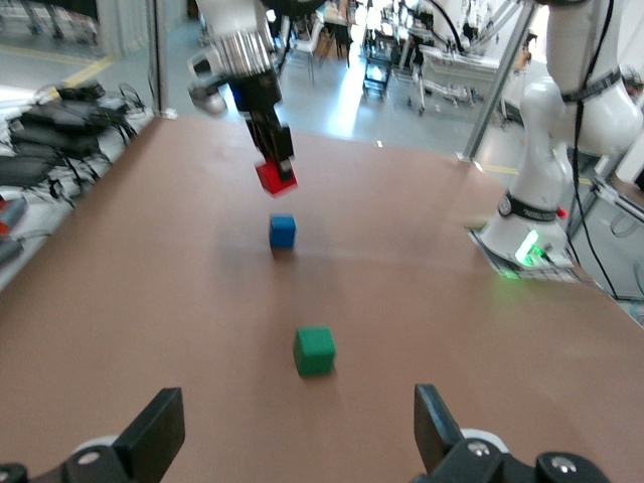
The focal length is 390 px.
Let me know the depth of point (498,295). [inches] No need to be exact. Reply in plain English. The depth of point (498,295) is 33 inches.
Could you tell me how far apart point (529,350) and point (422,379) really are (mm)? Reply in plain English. The 3D distance between point (529,350) and point (422,379) comes to 243 millimeters.
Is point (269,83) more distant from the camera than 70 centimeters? no
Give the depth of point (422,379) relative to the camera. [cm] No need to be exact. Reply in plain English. From the lens, point (422,379) is about 61 centimeters away.
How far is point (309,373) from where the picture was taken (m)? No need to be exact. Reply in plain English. Relative to the camera, point (309,373) sits at a depth of 0.57 meters.
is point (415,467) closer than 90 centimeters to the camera yes
